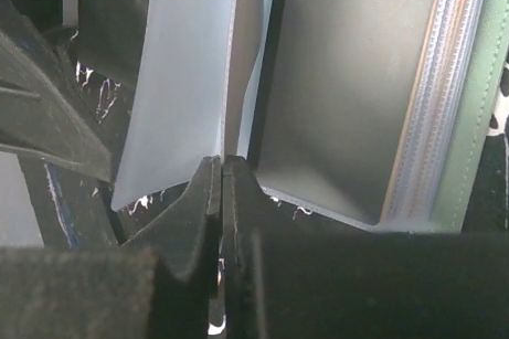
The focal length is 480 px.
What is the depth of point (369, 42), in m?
0.154
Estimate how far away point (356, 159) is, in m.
0.158
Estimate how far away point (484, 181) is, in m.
0.165
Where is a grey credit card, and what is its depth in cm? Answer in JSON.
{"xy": [351, 18], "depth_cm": 15.7}
